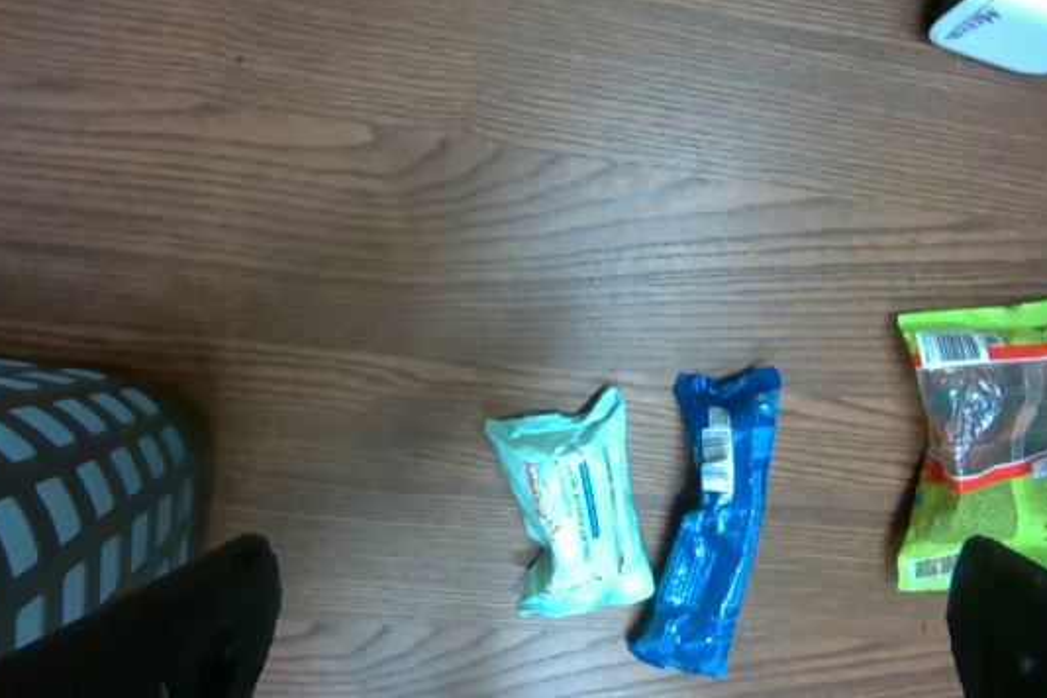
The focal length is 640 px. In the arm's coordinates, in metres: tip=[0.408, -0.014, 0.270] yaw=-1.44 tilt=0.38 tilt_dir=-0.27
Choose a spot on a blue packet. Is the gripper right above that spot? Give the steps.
Blue packet: at (730, 404)
Spot straight below the gripper: (527, 353)
Error right in the picture ≈ 0.113 m
Error up in the picture ≈ -0.027 m
Picture right, in the arm's axes = (cos(yaw), sin(yaw)) = (cos(-1.44), sin(-1.44)) = (0.130, -0.991)
Picture up, in the arm's axes = (-sin(yaw), cos(yaw)) = (0.991, 0.130)
Move = error right · picture right + error up · picture up = 0.113 · (0.130, -0.991) + (-0.027) · (0.991, 0.130) = (-0.012, -0.115) m
New position = tip + move = (0.408, -0.014) + (-0.012, -0.115) = (0.396, -0.129) m
Length of the move = √((-0.012)² + (-0.115)²) = 0.116 m
Lined up (within 0.02 m)? 0.116 ≥ 0.02, so no
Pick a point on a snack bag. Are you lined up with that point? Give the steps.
Snack bag: at (559, 451)
Spot straight below the gripper: (527, 353)
Error right in the picture ≈ 0.016 m
Error up in the picture ≈ -0.049 m
Picture right, in the arm's axes = (cos(yaw), sin(yaw)) = (cos(-1.44), sin(-1.44)) = (0.130, -0.991)
Picture up, in the arm's axes = (-sin(yaw), cos(yaw)) = (0.991, 0.130)
Move = error right · picture right + error up · picture up = 0.016 · (0.130, -0.991) + (-0.049) · (0.991, 0.130) = (-0.046, -0.022) m
New position = tip + move = (0.408, -0.014) + (-0.046, -0.022) = (0.362, -0.036) m
Length of the move = √((-0.046)² + (-0.022)²) = 0.051 m
Lined up (within 0.02 m)? 0.051 ≥ 0.02, so no
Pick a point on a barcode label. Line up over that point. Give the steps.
Barcode label: at (947, 348)
Spot straight below the gripper: (527, 353)
Error right in the picture ≈ 0.254 m
Error up in the picture ≈ 0.004 m
Picture right, in the arm's axes = (cos(yaw), sin(yaw)) = (cos(-1.44), sin(-1.44)) = (0.130, -0.991)
Picture up, in the arm's axes = (-sin(yaw), cos(yaw)) = (0.991, 0.130)
Move = error right · picture right + error up · picture up = 0.254 · (0.130, -0.991) + 0.004 · (0.991, 0.130) = (0.037, -0.251) m
New position = tip + move = (0.408, -0.014) + (0.037, -0.251) = (0.445, -0.265) m
Length of the move = √(0.037² + (-0.251)²) = 0.254 m
Lined up already (within 0.02 m)? 0.254 ≥ 0.02, so no
